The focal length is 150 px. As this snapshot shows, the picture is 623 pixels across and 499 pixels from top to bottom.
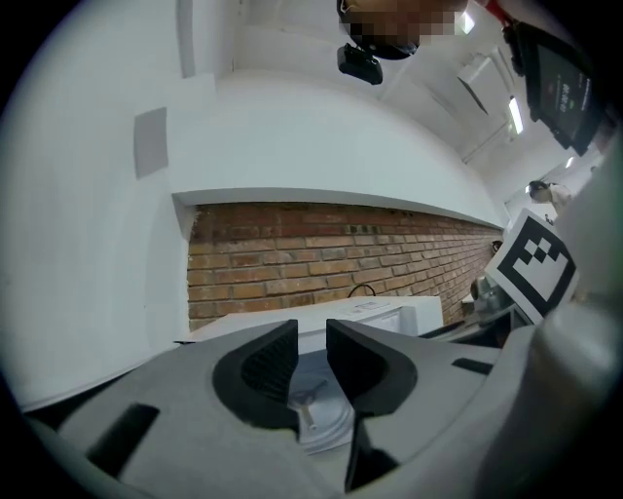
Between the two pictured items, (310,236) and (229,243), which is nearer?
(229,243)

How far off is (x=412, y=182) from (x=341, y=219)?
0.482m

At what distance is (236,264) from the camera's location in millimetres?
520

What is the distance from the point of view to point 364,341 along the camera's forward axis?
0.237ft

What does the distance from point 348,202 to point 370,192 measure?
4.32 inches

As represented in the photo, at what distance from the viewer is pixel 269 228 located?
1.951 ft

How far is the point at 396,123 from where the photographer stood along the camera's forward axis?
89.9 centimetres

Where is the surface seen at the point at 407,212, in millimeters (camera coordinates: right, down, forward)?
(632, -236, 853)

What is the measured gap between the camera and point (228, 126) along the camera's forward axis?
18.98 inches

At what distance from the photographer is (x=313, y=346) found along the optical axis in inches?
6.86

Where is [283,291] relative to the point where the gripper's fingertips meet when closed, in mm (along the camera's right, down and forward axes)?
(-111, 109, 423)

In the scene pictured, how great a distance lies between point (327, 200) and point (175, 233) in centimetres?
61.3

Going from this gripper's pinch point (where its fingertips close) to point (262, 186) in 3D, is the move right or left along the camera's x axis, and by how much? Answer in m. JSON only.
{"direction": "left", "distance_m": 0.178}

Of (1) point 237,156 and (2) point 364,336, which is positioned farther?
(1) point 237,156

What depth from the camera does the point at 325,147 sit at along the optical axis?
571mm

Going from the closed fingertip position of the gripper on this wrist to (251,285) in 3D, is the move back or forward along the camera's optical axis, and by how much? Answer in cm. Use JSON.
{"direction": "forward", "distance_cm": 40.2}

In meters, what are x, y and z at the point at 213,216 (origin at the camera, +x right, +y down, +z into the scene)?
(-0.412, -0.135, 0.547)

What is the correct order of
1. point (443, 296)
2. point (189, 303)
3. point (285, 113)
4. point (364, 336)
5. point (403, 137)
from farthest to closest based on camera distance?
point (403, 137), point (443, 296), point (285, 113), point (189, 303), point (364, 336)

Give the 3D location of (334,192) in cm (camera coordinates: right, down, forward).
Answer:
(9.2, -22.5, 56.0)

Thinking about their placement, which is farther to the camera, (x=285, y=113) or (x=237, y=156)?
(x=285, y=113)

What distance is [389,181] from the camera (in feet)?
2.085

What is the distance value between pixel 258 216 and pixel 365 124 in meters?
0.872

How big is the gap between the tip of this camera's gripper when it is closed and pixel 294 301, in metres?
0.452

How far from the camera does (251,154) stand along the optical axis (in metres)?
0.475

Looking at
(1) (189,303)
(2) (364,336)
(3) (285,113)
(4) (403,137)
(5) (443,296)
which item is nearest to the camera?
(2) (364,336)

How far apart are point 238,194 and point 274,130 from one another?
34.1cm

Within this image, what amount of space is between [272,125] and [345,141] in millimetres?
353
